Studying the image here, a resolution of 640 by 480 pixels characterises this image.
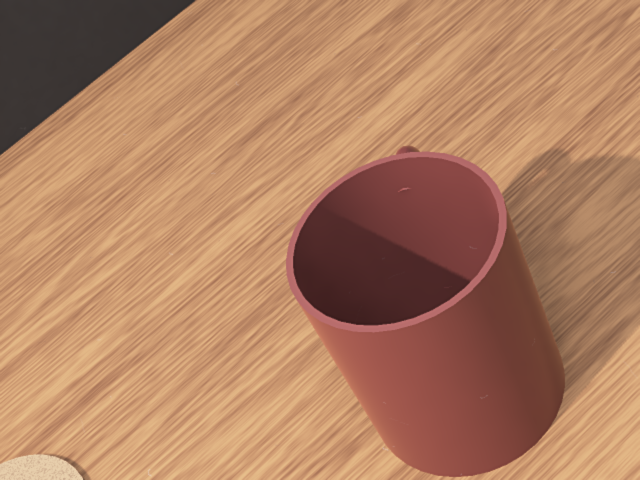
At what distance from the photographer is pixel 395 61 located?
2.296ft

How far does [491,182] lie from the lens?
1.490ft

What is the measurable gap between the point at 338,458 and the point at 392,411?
6.9cm

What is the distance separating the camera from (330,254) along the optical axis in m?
0.497

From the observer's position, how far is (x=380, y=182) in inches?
19.32

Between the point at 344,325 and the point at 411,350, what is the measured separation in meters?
0.027

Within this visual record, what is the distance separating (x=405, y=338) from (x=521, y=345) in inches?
2.36

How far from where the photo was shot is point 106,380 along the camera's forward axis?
2.021ft

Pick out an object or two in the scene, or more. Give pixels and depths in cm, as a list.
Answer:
- mug (453, 356): 44.0 cm

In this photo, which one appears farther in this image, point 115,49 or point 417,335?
point 115,49

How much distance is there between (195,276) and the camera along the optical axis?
0.642m

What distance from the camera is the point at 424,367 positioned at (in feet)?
1.452

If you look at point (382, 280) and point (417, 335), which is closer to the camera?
point (417, 335)

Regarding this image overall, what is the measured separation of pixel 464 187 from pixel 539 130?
6.17 inches

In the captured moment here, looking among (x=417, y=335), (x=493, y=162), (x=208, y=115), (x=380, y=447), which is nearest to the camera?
(x=417, y=335)

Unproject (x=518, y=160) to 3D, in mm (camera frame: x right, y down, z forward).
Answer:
(105, -42, 612)

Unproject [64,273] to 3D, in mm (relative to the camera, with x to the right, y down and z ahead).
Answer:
(-151, 20, 683)

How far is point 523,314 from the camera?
18.06 inches
